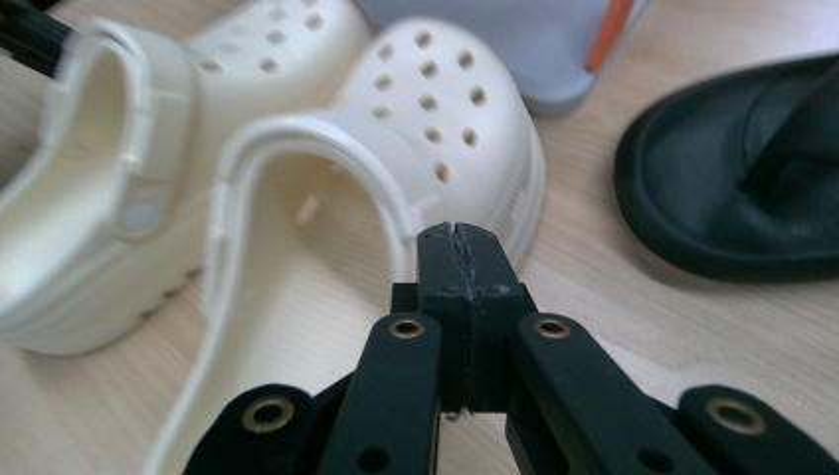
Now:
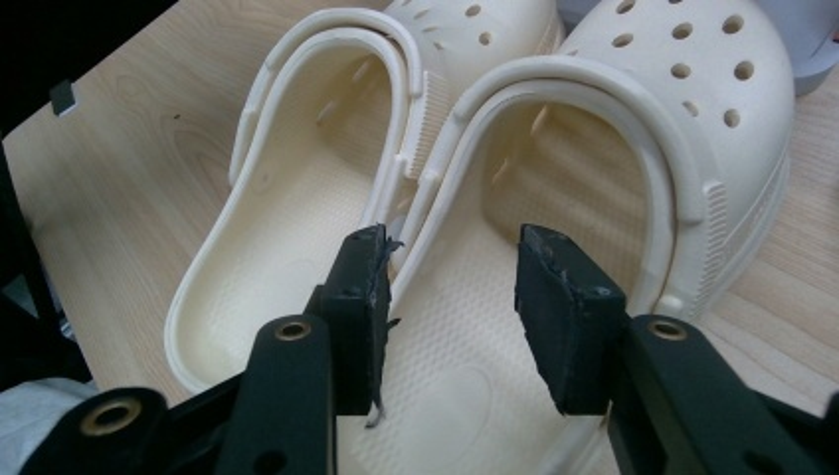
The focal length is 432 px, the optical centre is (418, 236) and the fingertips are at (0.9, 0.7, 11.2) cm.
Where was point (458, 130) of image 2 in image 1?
[228, 190]
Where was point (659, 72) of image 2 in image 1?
[412, 106]
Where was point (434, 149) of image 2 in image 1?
[217, 208]
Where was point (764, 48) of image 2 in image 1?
[495, 79]
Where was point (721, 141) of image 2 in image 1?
[461, 159]
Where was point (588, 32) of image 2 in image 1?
[357, 77]
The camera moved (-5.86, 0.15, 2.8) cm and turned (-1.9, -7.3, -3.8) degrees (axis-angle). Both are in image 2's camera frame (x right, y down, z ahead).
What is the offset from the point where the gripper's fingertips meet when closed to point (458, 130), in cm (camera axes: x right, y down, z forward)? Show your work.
Match in image 1: (228, 190)
Lens distortion: small
Without the rotation = (228, 190) rotated by (1.9, 7.3, 3.8) degrees = (294, 168)
Disparity in x = 294 - 458 = -164 px
Pixels from centre = 294 - 418 = -124 px
Depth = (focal length * move right - pixels from centre * move ahead) / disparity = (432 * (-5.86) - (-124) * 2.8) / (-164) = (-2531.52 - (-347.2)) / (-164) = -2184.32 / (-164) = 13.3 cm
Right of the camera = (x - centre x) * depth / focal length = (458 - 418) * 13.3 / 432 = 1.2 cm
Down from the camera = (y - centre y) * depth / focal length = (130 - 236) * 13.3 / 432 = -3.3 cm
From the fingertips = (right, down, depth) - fingertips = (1.2, -3.3, 13.3) - (0.9, 0.7, 11.2) = (0.3, -4.0, 2.1) cm
Is that point where the fingertips would close? no
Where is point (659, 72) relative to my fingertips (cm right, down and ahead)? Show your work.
Match in image 1: (412, 106)
Lens distortion: small
Without the rotation = (412, 106) rotated by (1.9, 7.3, 3.8) degrees = (477, 91)
Disparity in x = 477 - 659 = -182 px
Pixels from centre = 477 - 418 = 59 px
Depth = (focal length * move right - pixels from centre * move ahead) / disparity = (432 * (-5.86) - 59 * 2.8) / (-182) = (-2531.52 - 165.2) / (-182) = -2696.72 / (-182) = 14.8 cm
Right of the camera: about 8.4 cm
Down from the camera: about -5.7 cm
From the fingertips = (right, down, depth) - fingertips = (8.4, -5.7, 14.8) - (0.9, 0.7, 11.2) = (7.5, -6.4, 3.6) cm
Is that point where the fingertips would close? no
